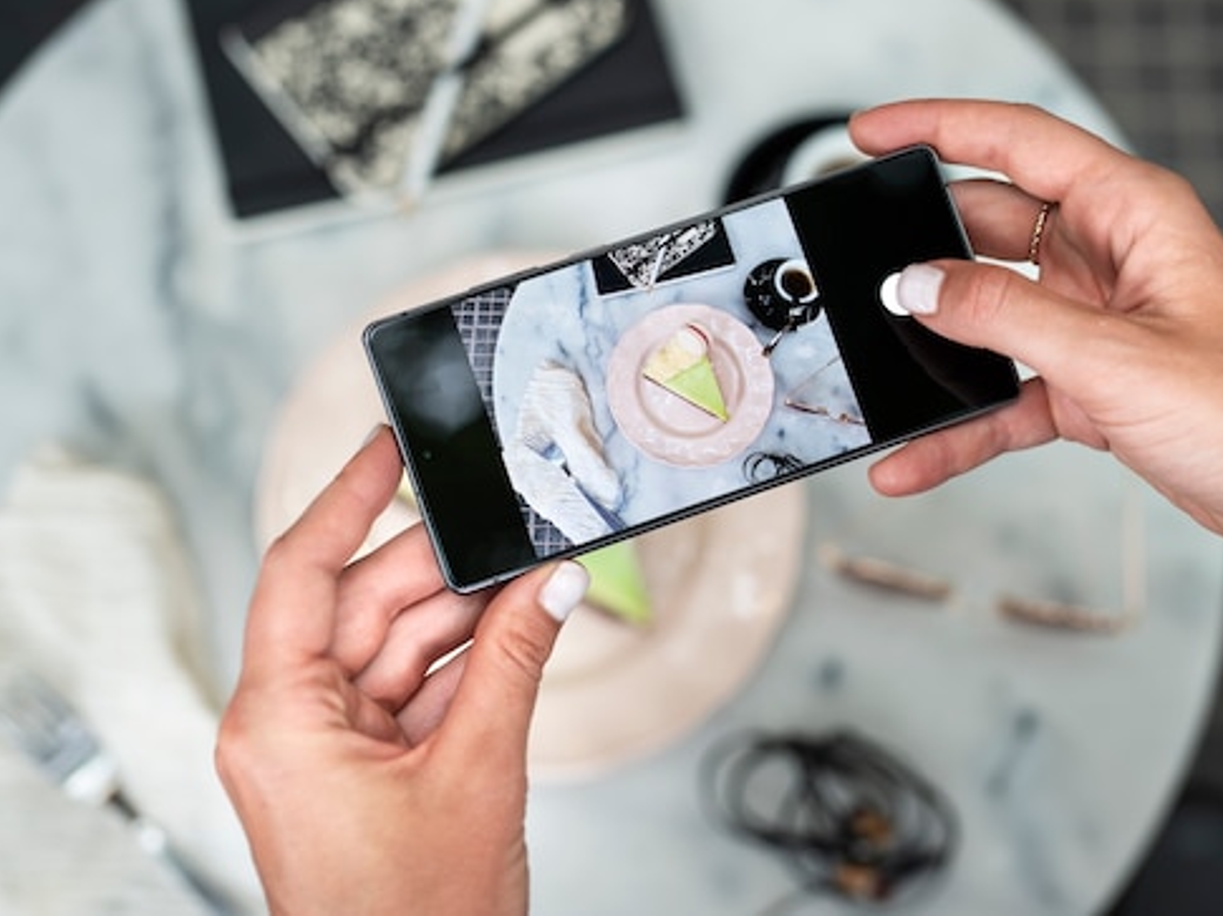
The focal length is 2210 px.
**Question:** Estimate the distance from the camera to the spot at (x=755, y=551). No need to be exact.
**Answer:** 65 cm

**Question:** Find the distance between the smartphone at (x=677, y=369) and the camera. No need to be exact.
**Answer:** 59 cm

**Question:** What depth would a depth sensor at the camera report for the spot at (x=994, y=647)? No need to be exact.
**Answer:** 68 cm

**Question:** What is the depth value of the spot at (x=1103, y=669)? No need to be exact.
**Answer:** 68 cm

